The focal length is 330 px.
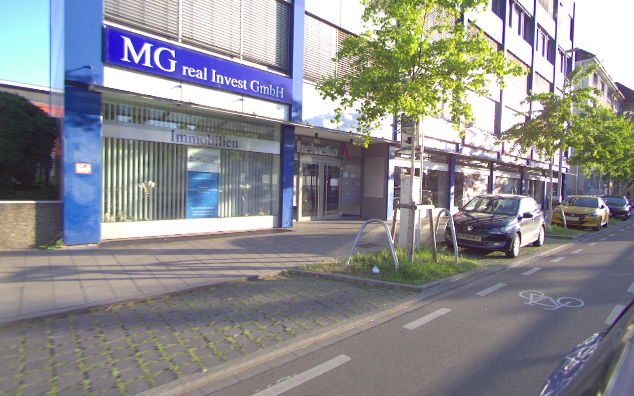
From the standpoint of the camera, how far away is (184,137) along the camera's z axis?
807cm

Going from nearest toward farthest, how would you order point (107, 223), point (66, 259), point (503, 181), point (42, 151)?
point (66, 259)
point (107, 223)
point (42, 151)
point (503, 181)

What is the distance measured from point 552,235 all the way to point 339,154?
26.4ft

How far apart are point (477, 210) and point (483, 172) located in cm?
1191

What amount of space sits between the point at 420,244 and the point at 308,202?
391 inches

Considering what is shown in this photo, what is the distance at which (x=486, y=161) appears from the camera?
20151 mm

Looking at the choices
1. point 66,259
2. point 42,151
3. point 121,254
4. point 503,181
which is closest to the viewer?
point 66,259

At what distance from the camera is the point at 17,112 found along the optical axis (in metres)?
7.37

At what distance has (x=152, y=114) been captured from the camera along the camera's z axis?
8060 millimetres

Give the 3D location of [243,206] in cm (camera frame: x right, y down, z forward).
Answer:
(-208, 34, 983)

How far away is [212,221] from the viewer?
8.62 meters

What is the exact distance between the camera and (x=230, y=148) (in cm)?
910

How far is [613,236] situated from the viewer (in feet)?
38.3

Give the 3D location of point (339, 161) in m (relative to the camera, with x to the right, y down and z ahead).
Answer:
(1.07, -1.28, 13.24)

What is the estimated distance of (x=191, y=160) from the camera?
8372mm

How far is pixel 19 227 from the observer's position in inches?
241

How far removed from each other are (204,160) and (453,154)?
13716mm

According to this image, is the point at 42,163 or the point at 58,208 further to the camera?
the point at 42,163

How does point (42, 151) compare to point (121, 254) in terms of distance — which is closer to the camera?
point (121, 254)

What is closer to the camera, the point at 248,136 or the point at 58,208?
the point at 58,208

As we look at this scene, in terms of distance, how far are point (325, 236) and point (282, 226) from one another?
1.82 metres

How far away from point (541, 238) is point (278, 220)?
760 centimetres

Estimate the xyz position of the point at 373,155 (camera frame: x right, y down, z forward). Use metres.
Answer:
(2.54, -1.56, 13.76)
